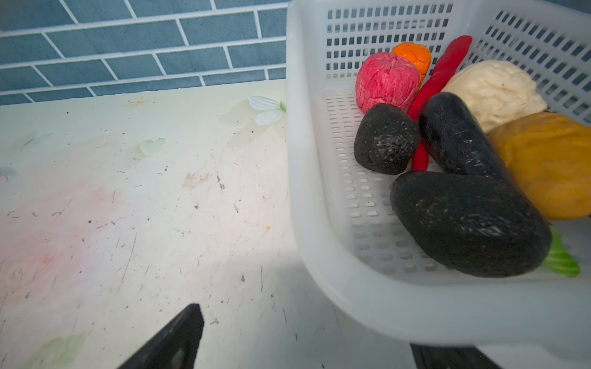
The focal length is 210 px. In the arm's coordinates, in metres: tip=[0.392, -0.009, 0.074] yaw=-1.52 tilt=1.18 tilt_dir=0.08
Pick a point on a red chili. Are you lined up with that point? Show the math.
Red chili: at (448, 67)
Going straight down, the gripper lands at: (305, 336)
Error right in the picture ≈ 0.196 m
Error up in the picture ≈ 0.267 m
Picture right, in the arm's axes = (cos(yaw), sin(yaw)) = (cos(-1.52), sin(-1.52)) = (0.051, -0.999)
Picture up, in the arm's axes = (-sin(yaw), cos(yaw)) = (0.999, 0.051)
Move = error right * picture right + error up * picture up = 0.196 * (0.051, -0.999) + 0.267 * (0.999, 0.051) = (0.277, -0.182) m
New position = tip + move = (0.392, -0.009) + (0.277, -0.182) = (0.669, -0.191) m
Length of the move = sqrt(0.277^2 + (-0.182)^2) = 0.331 m
Lined up (within 0.02 m)? 0.331 >= 0.02, so no
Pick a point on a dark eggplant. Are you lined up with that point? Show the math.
Dark eggplant: at (457, 140)
Going straight down, the gripper lands at: (305, 336)
Error right in the picture ≈ 0.136 m
Error up in the picture ≈ 0.122 m
Picture right, in the arm's axes = (cos(yaw), sin(yaw)) = (cos(-1.52), sin(-1.52)) = (0.051, -0.999)
Picture up, in the arm's axes = (-sin(yaw), cos(yaw)) = (0.999, 0.051)
Move = error right * picture right + error up * picture up = 0.136 * (0.051, -0.999) + 0.122 * (0.999, 0.051) = (0.129, -0.130) m
New position = tip + move = (0.392, -0.009) + (0.129, -0.130) = (0.521, -0.139) m
Length of the move = sqrt(0.129^2 + (-0.130)^2) = 0.183 m
Lined up (within 0.02 m)? 0.183 >= 0.02, so no
